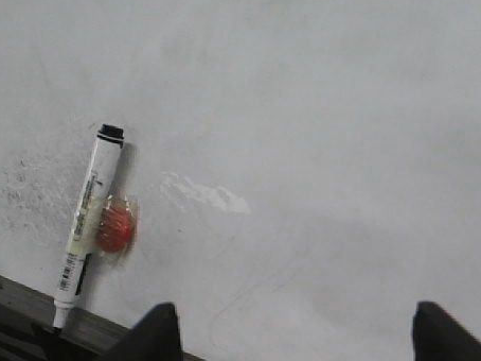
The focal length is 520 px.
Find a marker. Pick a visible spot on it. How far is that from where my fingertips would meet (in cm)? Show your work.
Where the fingertips would meet: pixel (302, 338), depth ≈ 11.7 cm
Marker: pixel (108, 144), depth ≈ 32.3 cm
Ahead = object depth - fingertip depth = 32.3 - 11.7 = 20.6 cm
Right of the fingertips ≈ -11.9 cm
Down from the fingertips ≈ -6.4 cm
Total distance = sqrt(ahead^2 + right^2 + down^2) = sqrt(20.6^2 + (-11.9)^2 + (-6.4)^2) = 24.6 cm
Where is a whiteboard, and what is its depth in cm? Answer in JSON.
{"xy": [367, 136], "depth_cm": 27.6}
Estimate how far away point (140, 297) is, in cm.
33.3
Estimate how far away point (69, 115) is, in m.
0.36
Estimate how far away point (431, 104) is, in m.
0.26
